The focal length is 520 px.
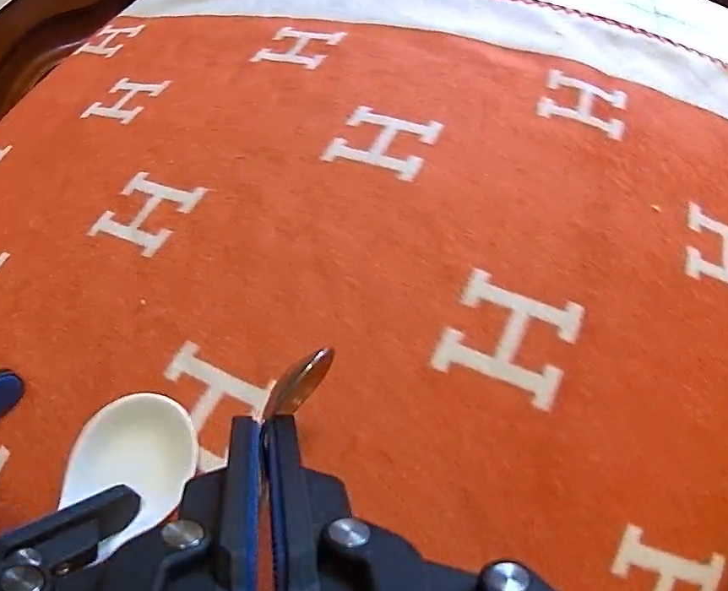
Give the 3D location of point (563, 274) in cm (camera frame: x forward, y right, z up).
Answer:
(19.3, 7.9, 0.8)

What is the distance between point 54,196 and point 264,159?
12.3 cm

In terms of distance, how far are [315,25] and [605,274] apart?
240mm

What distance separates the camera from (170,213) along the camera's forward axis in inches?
8.95

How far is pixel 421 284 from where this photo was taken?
0.196m

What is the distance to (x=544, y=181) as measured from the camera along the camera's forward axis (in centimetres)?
21.9

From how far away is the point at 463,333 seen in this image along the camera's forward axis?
18.4 centimetres

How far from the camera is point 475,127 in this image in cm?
24.0

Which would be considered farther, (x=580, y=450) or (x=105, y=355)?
(x=105, y=355)

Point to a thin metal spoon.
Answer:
[300, 382]

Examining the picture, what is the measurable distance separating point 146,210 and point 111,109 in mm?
108

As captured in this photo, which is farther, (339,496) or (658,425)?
(658,425)

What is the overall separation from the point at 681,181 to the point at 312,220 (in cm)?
18.1

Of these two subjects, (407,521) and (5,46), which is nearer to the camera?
(407,521)

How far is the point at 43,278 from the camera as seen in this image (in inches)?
8.40

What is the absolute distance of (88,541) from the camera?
122mm

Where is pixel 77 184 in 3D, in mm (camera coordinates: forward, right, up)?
(247, -155, 62)

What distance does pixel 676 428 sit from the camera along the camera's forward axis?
15.7 cm
